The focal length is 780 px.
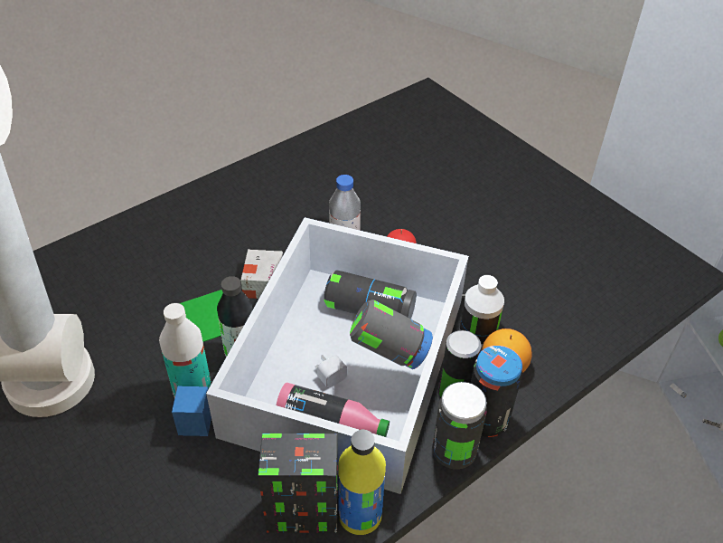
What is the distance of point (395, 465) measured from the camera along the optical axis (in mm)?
1103

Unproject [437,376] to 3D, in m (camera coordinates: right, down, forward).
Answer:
(0.128, 0.176, 1.305)

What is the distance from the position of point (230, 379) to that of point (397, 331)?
26.2 cm

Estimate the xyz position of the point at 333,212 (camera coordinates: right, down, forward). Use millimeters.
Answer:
(-50, -107, 1409)

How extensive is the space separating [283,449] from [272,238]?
0.593 meters

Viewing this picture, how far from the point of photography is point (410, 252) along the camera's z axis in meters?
1.354

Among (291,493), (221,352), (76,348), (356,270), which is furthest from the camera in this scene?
(356,270)

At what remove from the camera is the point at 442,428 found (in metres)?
1.125

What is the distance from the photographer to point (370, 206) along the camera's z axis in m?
1.598

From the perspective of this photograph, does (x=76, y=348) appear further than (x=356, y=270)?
No

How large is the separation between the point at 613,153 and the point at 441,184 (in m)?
0.483

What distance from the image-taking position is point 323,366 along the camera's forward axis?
4.156ft

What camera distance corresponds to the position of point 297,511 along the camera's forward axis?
1.065 meters

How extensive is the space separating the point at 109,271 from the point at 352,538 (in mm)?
692

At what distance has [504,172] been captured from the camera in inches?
66.30

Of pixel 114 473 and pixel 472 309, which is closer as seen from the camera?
pixel 114 473

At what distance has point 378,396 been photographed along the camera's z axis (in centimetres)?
127.1
